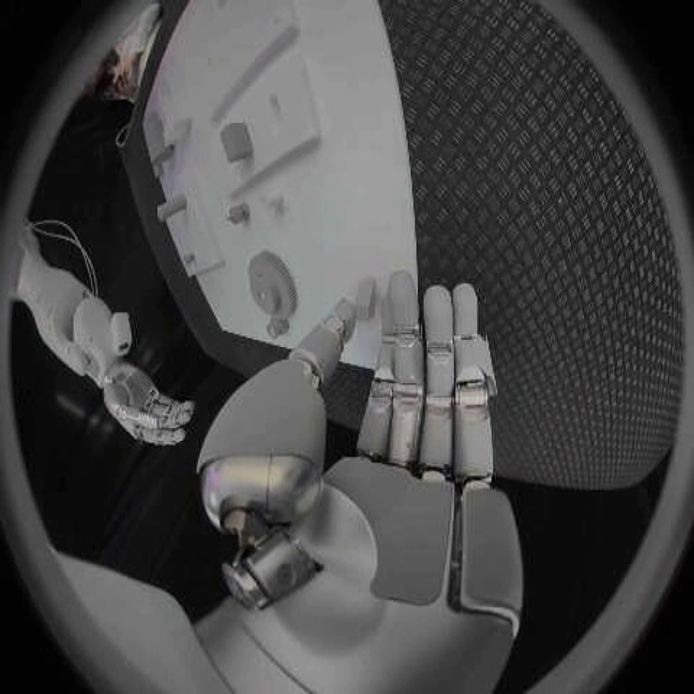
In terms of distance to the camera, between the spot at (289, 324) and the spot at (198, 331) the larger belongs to the spot at (198, 331).
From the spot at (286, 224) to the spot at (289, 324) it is 10.0 centimetres.
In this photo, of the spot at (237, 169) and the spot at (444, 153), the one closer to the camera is the spot at (444, 153).
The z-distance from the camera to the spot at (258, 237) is 17.2 centimetres.
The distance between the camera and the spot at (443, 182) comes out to 8.9 centimetres.
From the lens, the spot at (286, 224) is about 15.0 centimetres away.
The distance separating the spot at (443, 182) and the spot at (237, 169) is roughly 16.4 centimetres.
